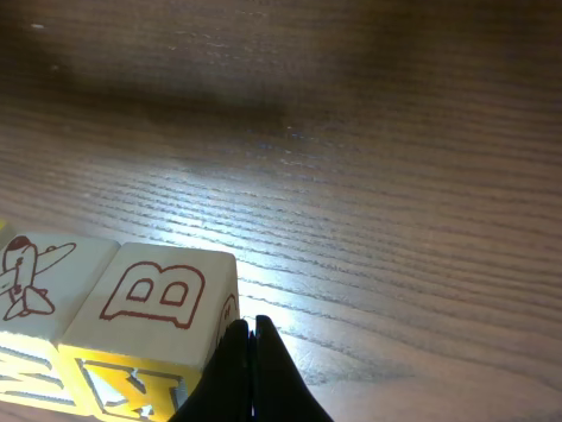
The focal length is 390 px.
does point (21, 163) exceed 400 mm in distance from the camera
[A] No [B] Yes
A
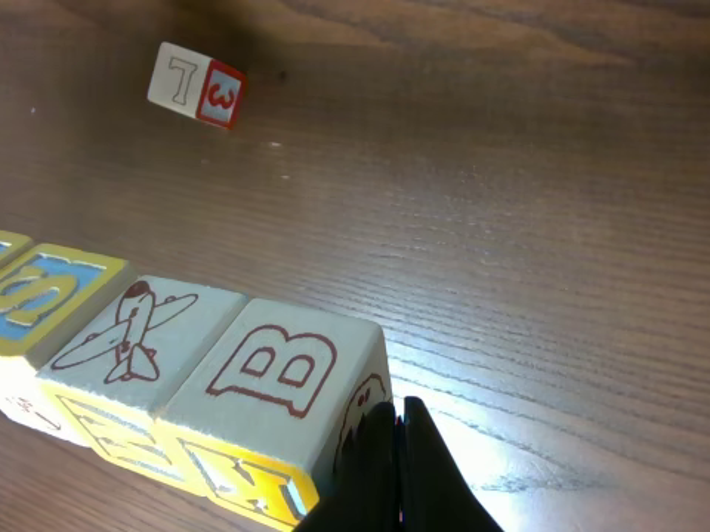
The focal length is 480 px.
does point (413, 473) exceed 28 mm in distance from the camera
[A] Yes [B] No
A
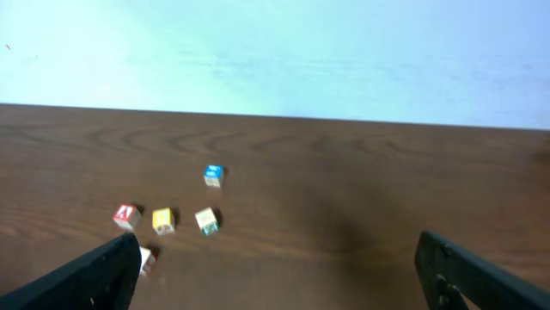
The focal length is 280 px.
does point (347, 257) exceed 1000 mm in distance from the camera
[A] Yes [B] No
B
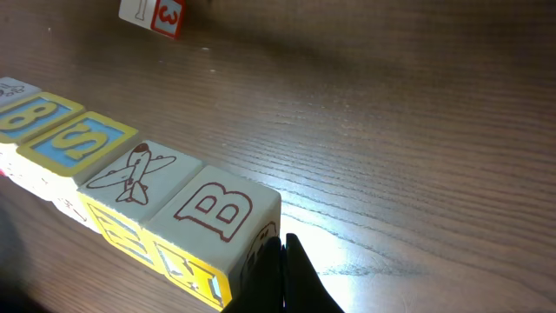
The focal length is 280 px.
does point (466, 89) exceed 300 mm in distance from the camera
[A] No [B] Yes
A
